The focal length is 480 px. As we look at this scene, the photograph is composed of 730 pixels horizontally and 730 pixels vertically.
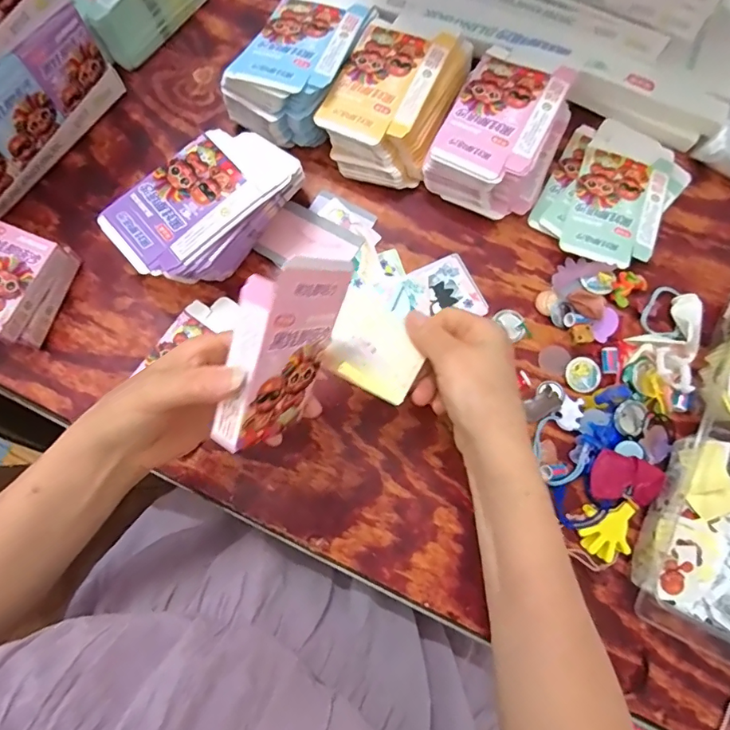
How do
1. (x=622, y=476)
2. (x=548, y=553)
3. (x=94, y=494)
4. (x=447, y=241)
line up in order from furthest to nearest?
1. (x=447, y=241)
2. (x=622, y=476)
3. (x=94, y=494)
4. (x=548, y=553)

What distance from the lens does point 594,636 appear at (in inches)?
10.76

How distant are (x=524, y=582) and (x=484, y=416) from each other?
98mm

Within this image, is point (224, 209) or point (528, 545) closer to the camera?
point (528, 545)

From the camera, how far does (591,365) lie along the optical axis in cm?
42.8

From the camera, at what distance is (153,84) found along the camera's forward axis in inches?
19.73

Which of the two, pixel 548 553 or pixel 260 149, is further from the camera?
pixel 260 149

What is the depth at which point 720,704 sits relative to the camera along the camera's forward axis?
1.232 ft

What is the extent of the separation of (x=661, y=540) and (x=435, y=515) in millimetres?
169

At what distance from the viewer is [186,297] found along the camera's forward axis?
1.481 feet

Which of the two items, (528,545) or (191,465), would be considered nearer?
(528,545)

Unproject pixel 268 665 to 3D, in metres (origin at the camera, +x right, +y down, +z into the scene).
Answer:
(-0.052, 0.162, 0.262)

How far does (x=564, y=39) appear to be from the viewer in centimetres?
46.5

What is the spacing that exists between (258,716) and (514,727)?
0.149m

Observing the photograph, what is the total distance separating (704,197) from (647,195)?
6.1 centimetres

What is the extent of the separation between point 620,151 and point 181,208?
1.378ft

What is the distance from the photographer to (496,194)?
1.494 ft

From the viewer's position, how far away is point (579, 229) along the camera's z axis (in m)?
0.453

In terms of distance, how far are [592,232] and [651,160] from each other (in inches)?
4.12

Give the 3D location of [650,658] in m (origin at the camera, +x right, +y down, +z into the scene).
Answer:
(0.226, 0.232, 0.383)

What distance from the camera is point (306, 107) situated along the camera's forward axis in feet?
1.458

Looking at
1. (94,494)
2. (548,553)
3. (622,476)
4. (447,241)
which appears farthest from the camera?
(447,241)

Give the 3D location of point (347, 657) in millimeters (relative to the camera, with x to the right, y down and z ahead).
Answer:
(-13, 215, 356)
